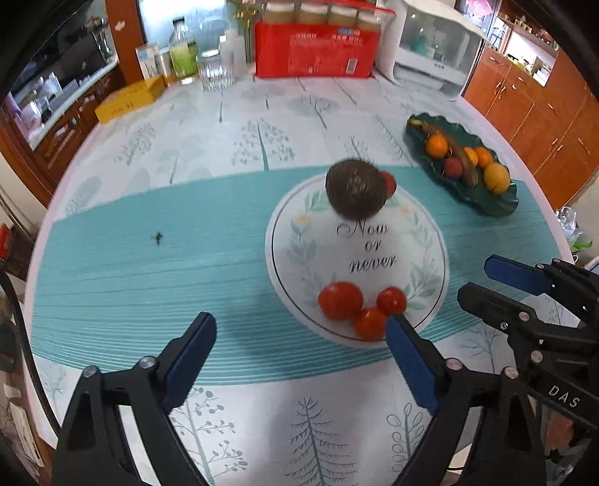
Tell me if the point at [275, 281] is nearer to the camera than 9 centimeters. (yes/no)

No.

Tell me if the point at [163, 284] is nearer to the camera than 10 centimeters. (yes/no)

No.

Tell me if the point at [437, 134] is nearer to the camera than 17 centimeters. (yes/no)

No.

